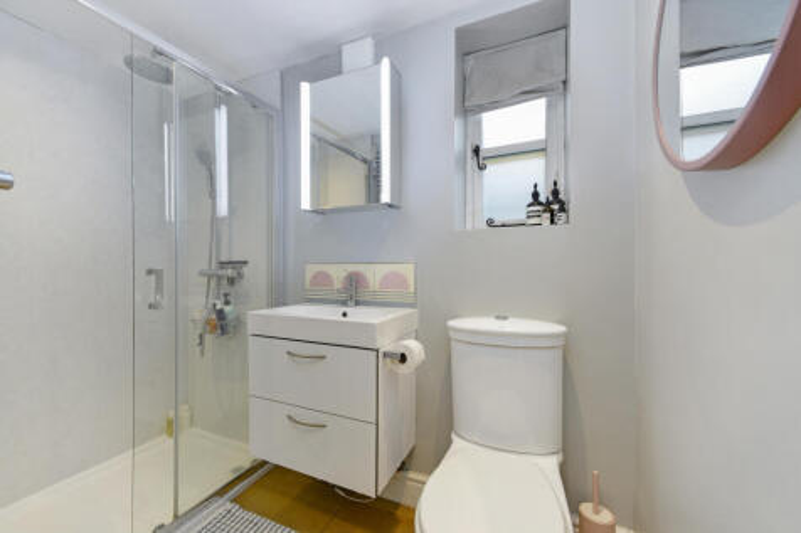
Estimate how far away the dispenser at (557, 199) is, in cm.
119.7
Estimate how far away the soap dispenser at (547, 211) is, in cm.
118.2
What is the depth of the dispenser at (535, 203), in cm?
124.5
